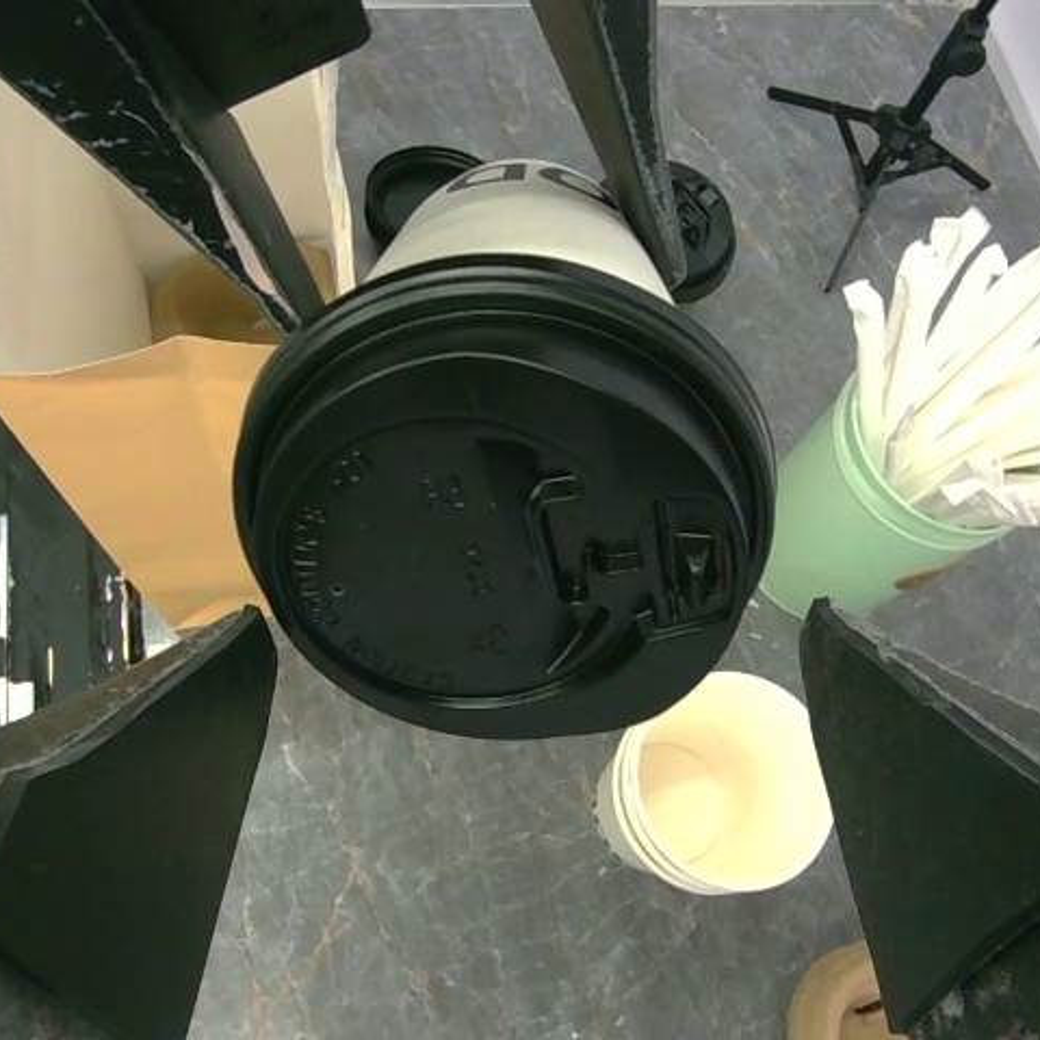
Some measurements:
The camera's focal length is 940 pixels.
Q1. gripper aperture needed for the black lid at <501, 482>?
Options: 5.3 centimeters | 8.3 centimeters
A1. 8.3 centimeters

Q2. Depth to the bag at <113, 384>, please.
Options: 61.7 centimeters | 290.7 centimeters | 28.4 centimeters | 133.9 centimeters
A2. 28.4 centimeters

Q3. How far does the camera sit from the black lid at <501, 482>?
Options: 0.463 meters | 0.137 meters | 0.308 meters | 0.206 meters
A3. 0.137 meters

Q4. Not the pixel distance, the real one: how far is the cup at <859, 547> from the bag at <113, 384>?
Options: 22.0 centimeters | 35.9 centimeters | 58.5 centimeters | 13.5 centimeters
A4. 35.9 centimeters

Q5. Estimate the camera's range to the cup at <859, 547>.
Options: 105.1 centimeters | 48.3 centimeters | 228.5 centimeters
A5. 48.3 centimeters

